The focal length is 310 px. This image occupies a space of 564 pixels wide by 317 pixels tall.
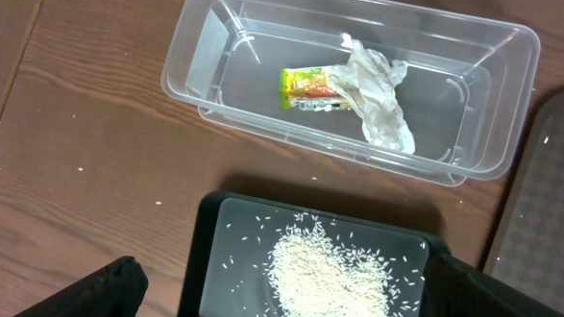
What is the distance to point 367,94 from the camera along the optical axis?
0.322 metres

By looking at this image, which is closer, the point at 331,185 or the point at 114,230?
the point at 331,185

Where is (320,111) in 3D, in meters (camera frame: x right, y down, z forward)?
(0.046, -0.057, 0.380)

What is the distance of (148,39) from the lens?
0.437 m

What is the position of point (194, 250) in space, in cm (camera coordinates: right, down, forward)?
(-10.3, 10.8, 36.5)

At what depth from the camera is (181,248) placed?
15.63 inches

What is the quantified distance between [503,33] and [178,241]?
1.346ft

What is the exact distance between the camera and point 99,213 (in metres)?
0.423

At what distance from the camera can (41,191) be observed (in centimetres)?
44.4

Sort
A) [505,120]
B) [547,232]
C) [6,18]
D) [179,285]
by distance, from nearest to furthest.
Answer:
1. [505,120]
2. [547,232]
3. [179,285]
4. [6,18]

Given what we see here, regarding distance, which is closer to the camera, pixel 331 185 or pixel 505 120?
pixel 505 120

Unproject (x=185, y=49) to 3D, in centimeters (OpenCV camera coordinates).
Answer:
(-10.0, -11.3, 32.3)

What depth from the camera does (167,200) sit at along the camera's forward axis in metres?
0.407

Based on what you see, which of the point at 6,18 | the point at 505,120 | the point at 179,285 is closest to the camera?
the point at 505,120

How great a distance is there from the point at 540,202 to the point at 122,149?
50.8 centimetres

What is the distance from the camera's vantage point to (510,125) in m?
0.252

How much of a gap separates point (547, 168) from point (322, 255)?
25.9cm

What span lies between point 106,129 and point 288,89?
268 millimetres

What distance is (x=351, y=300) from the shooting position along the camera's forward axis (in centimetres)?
35.0

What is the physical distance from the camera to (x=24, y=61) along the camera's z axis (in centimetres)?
47.1

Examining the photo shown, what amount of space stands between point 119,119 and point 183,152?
0.109 metres

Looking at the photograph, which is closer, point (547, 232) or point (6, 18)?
point (547, 232)

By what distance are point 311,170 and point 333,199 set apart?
4.3 cm
